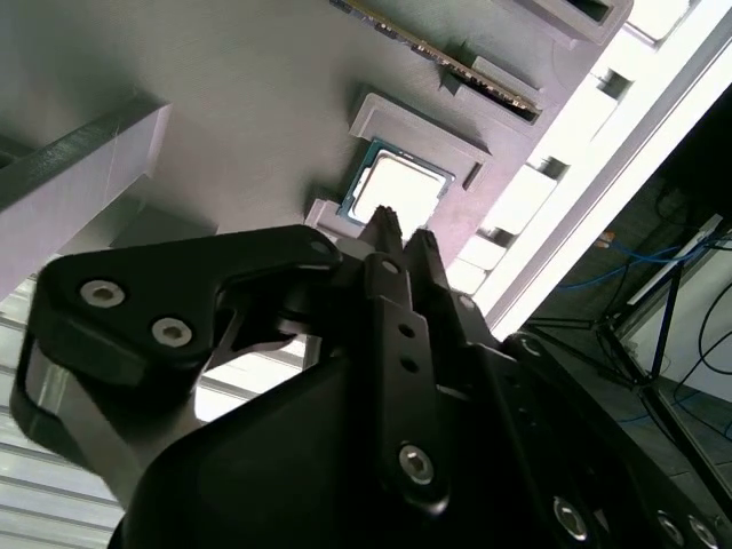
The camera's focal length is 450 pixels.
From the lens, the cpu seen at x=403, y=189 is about 7 in away.
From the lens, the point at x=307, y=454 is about 3 in away.
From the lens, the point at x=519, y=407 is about 3 in away.
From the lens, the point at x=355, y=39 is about 7 in away.
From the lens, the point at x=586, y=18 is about 6 in away.
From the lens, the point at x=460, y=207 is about 8 in away.
